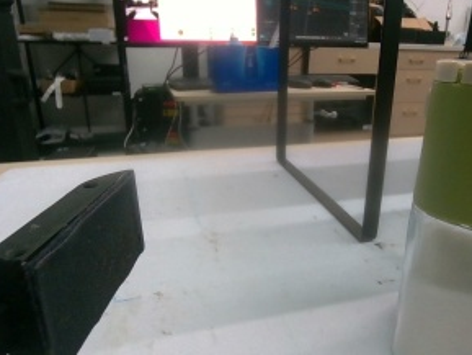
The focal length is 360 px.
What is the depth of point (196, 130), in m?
1.644
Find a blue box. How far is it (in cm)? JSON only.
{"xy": [244, 64], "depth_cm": 126.2}
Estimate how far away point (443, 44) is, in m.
2.905
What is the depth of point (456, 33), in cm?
315.6
